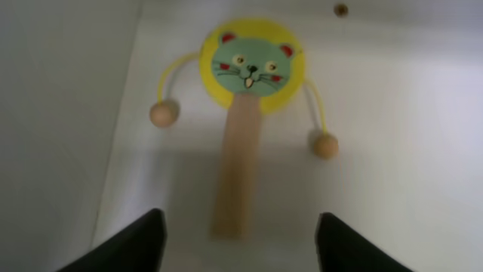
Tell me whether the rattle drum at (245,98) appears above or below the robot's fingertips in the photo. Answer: above
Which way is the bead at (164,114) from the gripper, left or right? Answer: left
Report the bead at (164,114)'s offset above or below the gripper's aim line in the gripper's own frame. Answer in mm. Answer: up by 29
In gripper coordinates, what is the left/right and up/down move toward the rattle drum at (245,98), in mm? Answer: right by 2, up by 34
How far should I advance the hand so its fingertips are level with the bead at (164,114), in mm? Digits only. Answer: 34
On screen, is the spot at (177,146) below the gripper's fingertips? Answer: no
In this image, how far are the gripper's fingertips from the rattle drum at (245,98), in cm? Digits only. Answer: 5.3
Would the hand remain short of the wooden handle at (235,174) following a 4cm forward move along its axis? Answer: no
